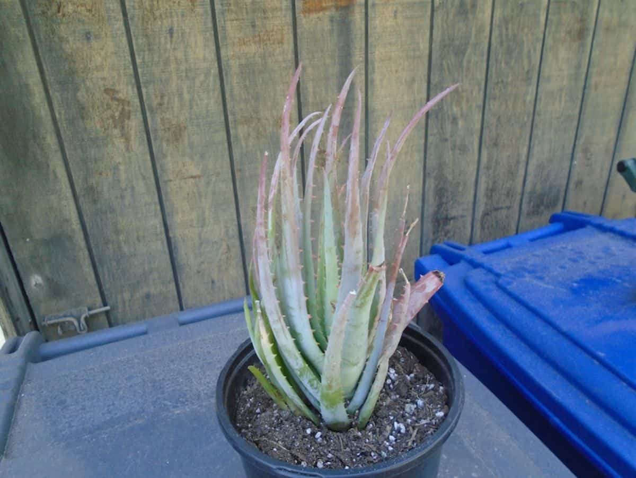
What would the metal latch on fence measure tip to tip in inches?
Probably 3.5 inches.
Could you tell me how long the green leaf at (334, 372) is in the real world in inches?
About 3.8 inches, I think.
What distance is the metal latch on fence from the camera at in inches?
The depth is 33.3 inches.
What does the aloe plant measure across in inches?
Roughly 5.5 inches.
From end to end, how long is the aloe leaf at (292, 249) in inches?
It's about 8.3 inches long.
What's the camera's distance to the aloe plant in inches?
The camera is 19.2 inches from the aloe plant.
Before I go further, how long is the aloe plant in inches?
My estimate is 10.0 inches.
